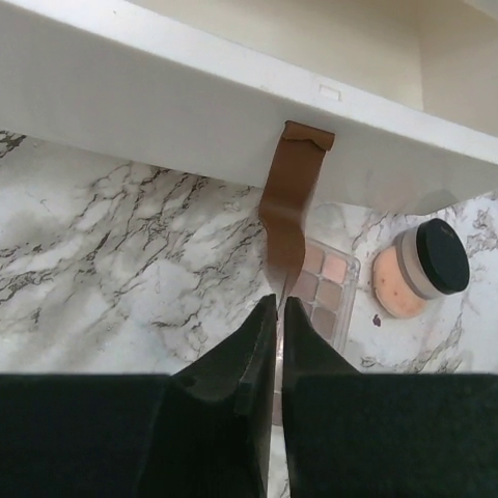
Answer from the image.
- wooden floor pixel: Not in the image.
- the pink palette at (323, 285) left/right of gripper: Right.
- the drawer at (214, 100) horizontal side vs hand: Left.
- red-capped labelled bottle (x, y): Not in view.
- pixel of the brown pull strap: (295, 187)
